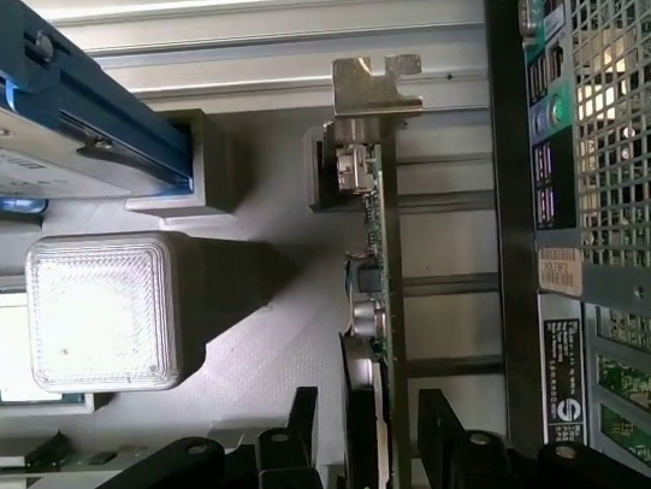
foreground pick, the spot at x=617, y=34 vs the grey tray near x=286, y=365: spot at x=617, y=34
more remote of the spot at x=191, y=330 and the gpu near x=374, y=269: gpu near x=374, y=269
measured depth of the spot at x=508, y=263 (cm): 20.6
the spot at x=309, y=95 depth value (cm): 22.4
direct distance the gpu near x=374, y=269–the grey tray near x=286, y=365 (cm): 9.8
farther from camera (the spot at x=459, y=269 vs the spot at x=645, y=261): spot at x=459, y=269
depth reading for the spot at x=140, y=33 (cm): 23.1
